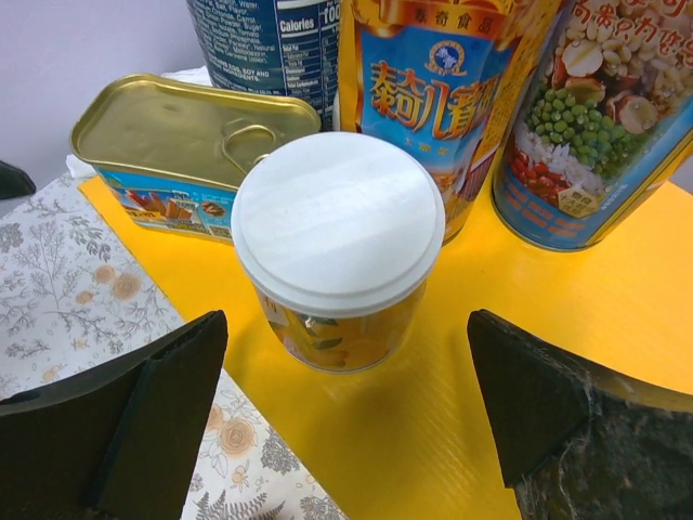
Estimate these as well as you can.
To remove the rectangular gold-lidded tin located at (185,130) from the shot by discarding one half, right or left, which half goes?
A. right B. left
B.

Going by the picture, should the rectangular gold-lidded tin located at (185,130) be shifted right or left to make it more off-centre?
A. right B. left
B.

